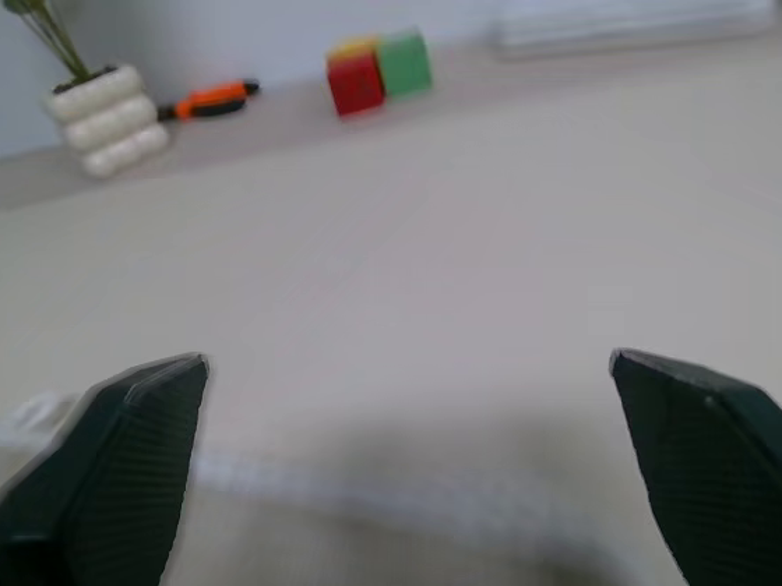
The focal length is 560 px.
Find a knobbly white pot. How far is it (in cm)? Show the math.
Position in the image: (105, 115)
Edges: (67, 142), (150, 101)
Size in pixels = √((150 − 67)² + (142 − 101)²) = 93 px
Actual size ≈ 8.3 cm
Depth = focal length × actual size / size in pixels = 560 × 8.3 / 93 = 50.0 cm
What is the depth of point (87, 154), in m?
0.505
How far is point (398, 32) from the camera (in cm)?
53.6
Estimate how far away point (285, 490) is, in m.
0.173
